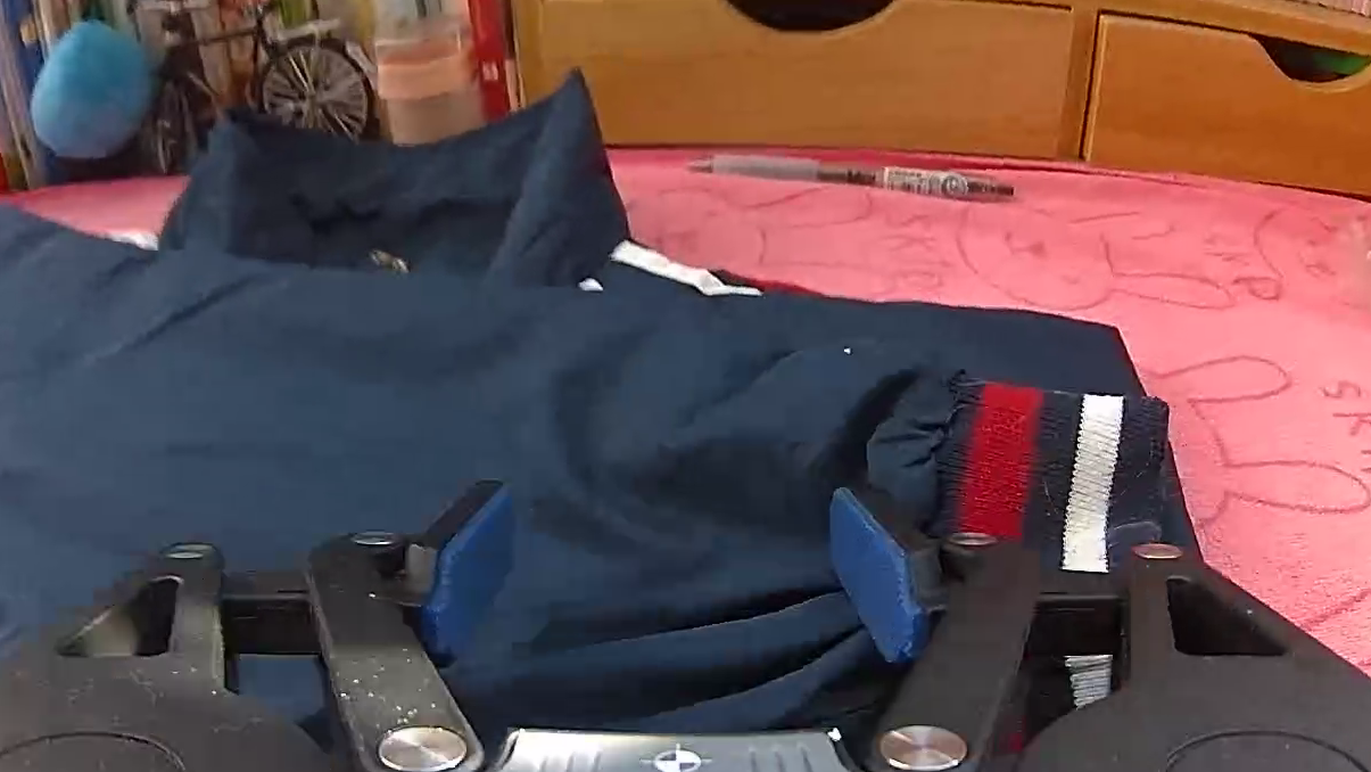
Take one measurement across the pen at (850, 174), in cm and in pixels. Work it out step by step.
True size ~ 13.5 cm
Opposite edges: (699, 160), (1014, 191)
Size in the image = sqrt((1014 - 699)**2 + (191 - 160)**2) = 317 px
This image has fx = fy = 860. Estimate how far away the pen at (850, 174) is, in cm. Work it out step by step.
Distance from the camera = focal length * true size / size in the image = 860 * 13.5 / 317 = 36.6 cm
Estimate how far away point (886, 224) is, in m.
0.32
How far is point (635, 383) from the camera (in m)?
0.20
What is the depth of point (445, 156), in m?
0.33
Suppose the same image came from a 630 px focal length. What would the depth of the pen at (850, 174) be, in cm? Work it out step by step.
Distance from the camera = focal length * true size / size in the image = 630 * 13.5 / 317 = 26.8 cm
